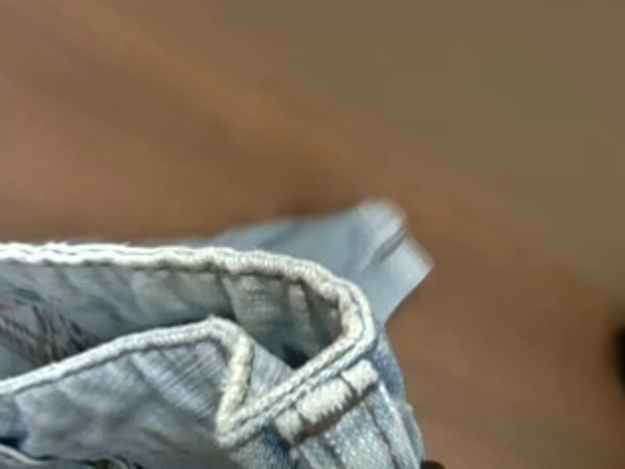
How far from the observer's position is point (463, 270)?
0.63 meters

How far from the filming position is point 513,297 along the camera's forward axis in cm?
65.1

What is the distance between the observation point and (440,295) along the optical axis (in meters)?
0.60

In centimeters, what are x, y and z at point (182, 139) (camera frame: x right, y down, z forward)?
(-9.8, -7.3, 51.8)

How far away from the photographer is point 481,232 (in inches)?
26.11

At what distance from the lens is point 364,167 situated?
612 mm

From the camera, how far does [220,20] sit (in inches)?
20.81

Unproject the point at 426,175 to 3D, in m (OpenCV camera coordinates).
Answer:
(0.114, -0.058, 0.633)

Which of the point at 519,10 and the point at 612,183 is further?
the point at 612,183

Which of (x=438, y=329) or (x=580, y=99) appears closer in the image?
(x=580, y=99)

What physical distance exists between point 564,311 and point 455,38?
0.35 metres

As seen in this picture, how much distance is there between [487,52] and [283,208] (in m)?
0.20

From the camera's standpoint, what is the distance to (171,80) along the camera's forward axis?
536mm

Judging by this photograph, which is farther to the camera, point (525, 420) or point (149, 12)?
point (525, 420)

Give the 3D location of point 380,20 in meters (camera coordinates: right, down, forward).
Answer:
(0.053, -0.162, 0.494)

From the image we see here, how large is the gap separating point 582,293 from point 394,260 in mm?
286

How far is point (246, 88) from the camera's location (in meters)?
0.57

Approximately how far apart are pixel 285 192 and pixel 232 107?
3.32 inches

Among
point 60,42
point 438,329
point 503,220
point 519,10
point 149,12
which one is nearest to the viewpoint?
point 519,10

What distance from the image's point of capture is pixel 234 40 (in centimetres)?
54.3

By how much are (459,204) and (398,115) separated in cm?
13.4

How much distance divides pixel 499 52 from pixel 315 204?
0.642ft

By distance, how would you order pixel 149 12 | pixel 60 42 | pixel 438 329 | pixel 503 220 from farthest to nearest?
1. pixel 503 220
2. pixel 438 329
3. pixel 149 12
4. pixel 60 42
